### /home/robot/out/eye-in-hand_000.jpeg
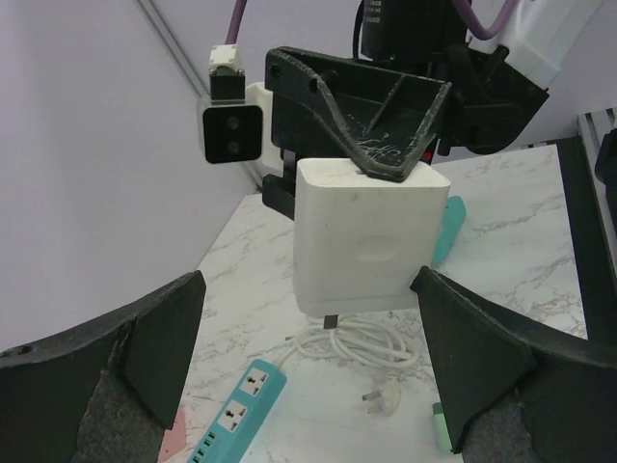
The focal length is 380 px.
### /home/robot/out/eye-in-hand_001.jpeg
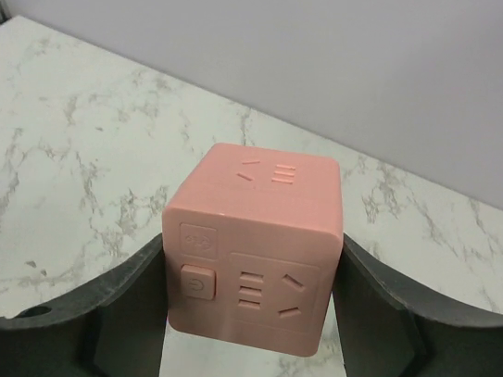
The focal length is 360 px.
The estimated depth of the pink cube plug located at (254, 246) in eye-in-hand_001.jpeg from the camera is 0.12 meters.
